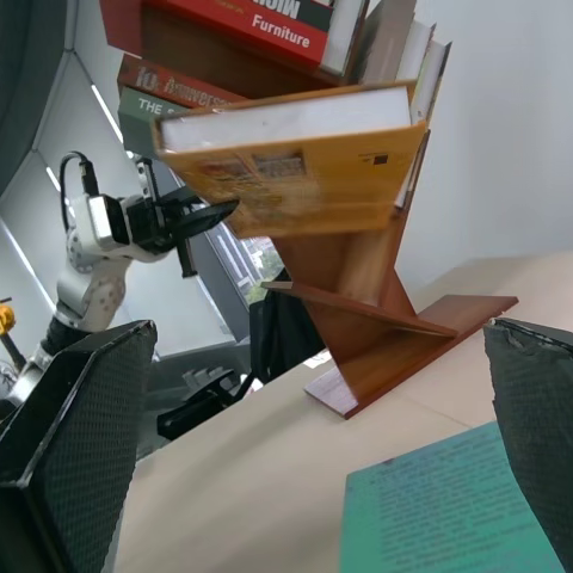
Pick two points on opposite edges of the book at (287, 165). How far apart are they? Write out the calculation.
Real size ≈ 17.6 cm
Edges: (180, 176), (416, 152)
Size in pixels = √((416 - 180)² + (176 - 152)²) = 237 px
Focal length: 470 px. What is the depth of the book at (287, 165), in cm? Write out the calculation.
Depth = focal length · real size / size in pixels = 470 · 17.6 / 237 = 34.9 cm
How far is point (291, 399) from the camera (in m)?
0.697
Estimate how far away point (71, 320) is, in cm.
50.6
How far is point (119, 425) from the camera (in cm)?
8.1
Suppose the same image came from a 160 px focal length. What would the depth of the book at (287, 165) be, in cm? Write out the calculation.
Depth = focal length · real size / size in pixels = 160 · 17.6 / 237 = 11.9 cm
